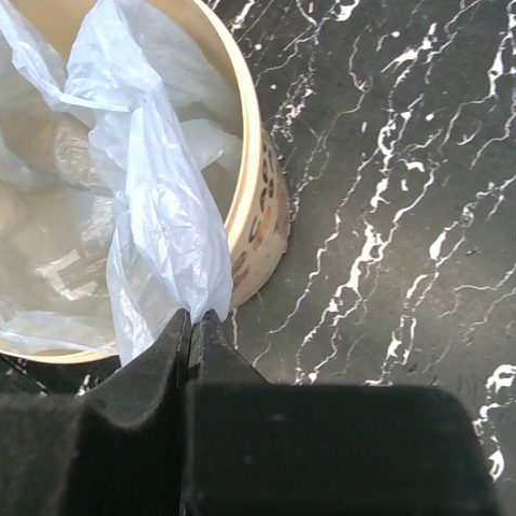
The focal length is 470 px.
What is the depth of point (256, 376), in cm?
8.8
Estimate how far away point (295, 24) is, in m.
0.480
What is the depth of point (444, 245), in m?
0.423
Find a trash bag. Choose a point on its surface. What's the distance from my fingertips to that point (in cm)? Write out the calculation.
Where the fingertips would meet: at (193, 318), depth ≈ 14.9 cm
Trash bag: at (54, 151), depth ≈ 36.2 cm
Ahead = object depth - fingertip depth = 36.2 - 14.9 = 21.3 cm
Right of the fingertips ≈ -12.0 cm
Down from the fingertips ≈ -10.5 cm
Straight-line distance = sqrt(ahead^2 + right^2 + down^2) = sqrt(21.3^2 + (-12.0)^2 + (-10.5)^2) = 26.6 cm
